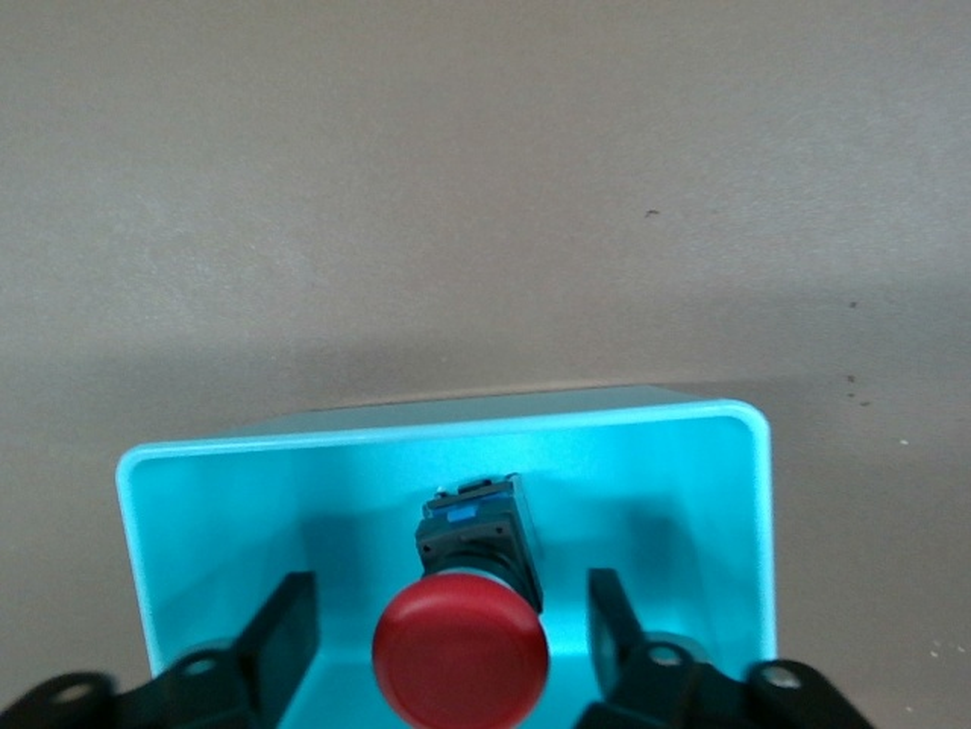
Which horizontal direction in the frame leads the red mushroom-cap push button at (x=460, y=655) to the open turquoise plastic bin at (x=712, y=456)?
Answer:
right
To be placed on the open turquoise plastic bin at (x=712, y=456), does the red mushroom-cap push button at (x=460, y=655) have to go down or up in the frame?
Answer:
up
